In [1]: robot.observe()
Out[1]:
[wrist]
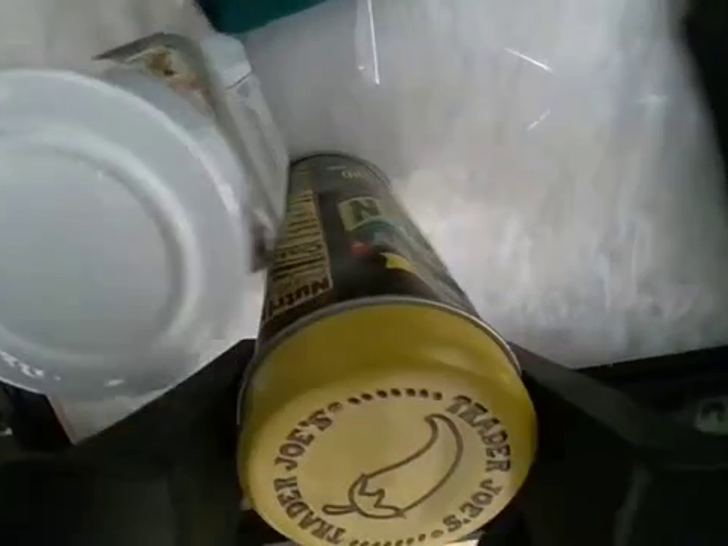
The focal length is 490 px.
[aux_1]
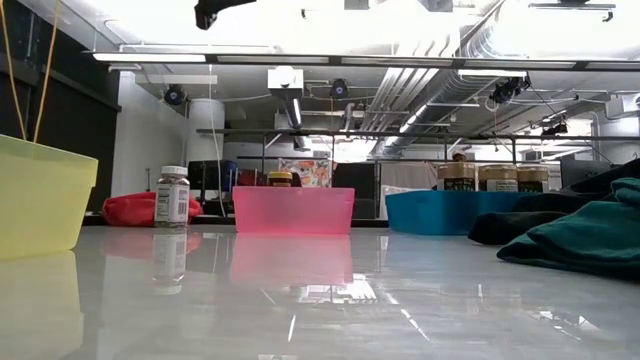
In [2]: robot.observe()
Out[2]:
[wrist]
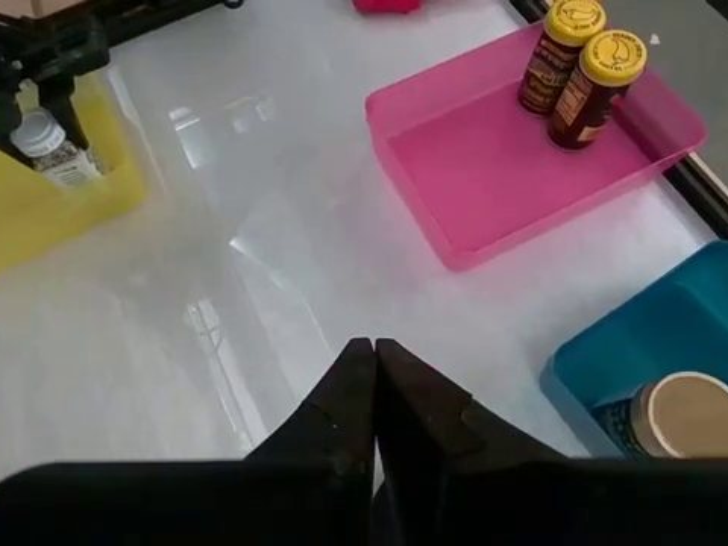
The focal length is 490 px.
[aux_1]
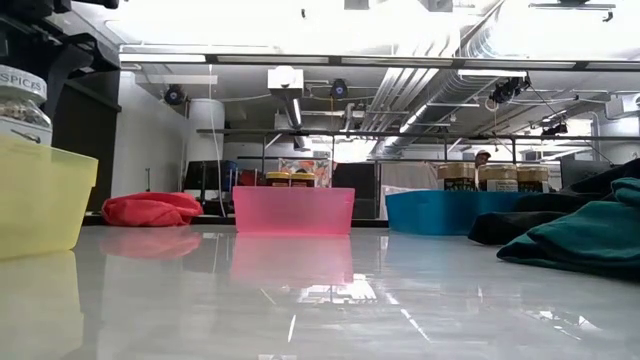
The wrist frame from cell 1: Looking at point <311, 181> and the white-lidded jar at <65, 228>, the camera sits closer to the white-lidded jar at <65, 228>.
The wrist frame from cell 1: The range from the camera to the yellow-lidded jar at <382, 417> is 6.9 cm.
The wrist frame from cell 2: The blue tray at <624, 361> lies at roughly 43.3 cm from the camera.
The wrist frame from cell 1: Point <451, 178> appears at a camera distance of 17.4 cm.
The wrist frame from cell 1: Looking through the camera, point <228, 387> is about 7.9 cm away.
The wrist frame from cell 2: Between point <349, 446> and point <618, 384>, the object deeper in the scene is point <618, 384>.
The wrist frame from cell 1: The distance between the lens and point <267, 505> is 7.3 cm.
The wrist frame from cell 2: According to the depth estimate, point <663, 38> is 168.9 cm from the camera.
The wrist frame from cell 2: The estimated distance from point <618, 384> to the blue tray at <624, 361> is 2.1 cm.
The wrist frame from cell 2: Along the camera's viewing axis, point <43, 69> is 36.2 cm out.
